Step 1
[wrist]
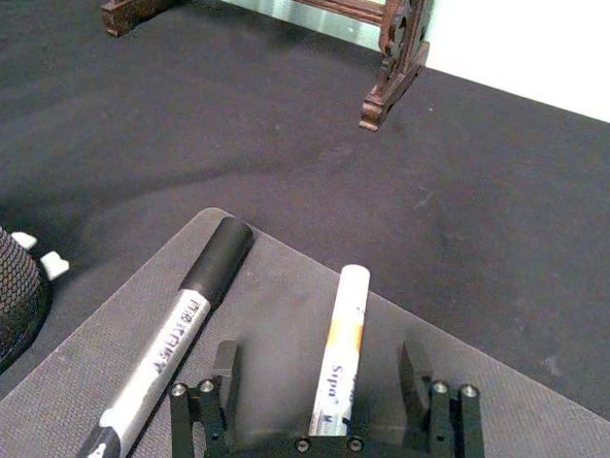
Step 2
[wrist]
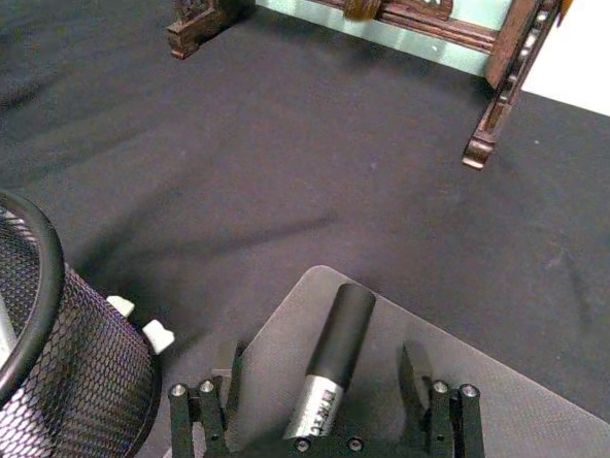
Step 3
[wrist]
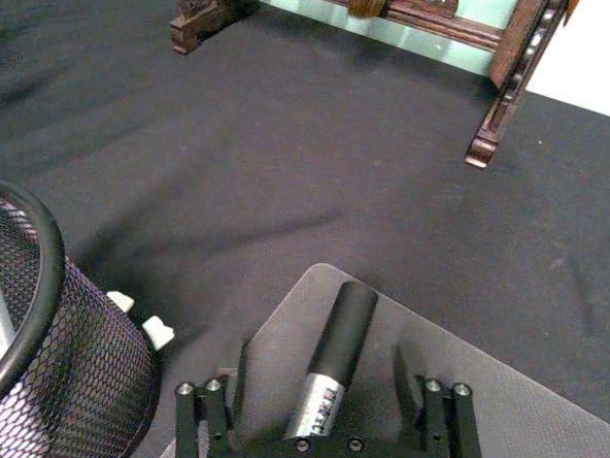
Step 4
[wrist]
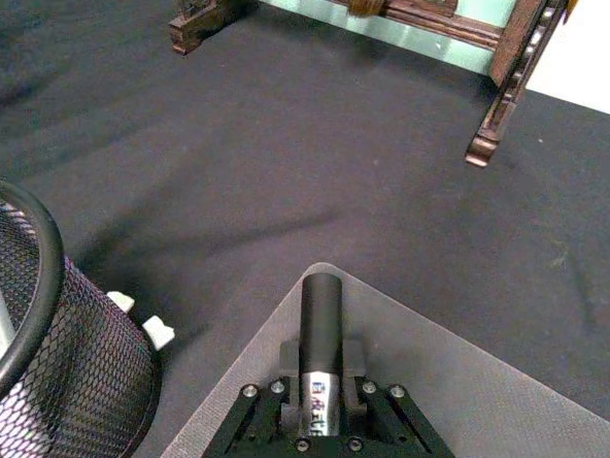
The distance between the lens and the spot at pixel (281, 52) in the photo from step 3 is 33.5 centimetres.
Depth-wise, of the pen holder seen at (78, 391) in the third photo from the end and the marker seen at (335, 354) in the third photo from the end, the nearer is the pen holder.
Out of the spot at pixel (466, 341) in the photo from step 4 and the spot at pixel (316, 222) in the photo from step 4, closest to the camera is the spot at pixel (466, 341) in the photo from step 4.
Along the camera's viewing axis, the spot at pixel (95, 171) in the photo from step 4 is 25.6 centimetres out.
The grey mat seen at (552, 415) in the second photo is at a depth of 17.1 centimetres.
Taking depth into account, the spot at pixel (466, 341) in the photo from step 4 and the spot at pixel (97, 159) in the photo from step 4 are 24.4 centimetres apart.
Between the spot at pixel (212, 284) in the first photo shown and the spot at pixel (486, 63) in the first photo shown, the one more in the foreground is the spot at pixel (212, 284) in the first photo shown.
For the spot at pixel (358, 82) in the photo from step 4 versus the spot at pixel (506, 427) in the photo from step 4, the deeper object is the spot at pixel (358, 82) in the photo from step 4.
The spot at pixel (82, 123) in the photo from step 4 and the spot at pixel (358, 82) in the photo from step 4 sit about 20.3 centimetres from each other.
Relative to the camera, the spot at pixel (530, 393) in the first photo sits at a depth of 17.5 centimetres.
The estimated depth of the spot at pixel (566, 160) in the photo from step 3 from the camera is 25.8 centimetres.
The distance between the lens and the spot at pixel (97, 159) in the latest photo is 26.3 centimetres.
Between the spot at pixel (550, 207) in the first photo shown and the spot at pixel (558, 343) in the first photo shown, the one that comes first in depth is the spot at pixel (558, 343) in the first photo shown.
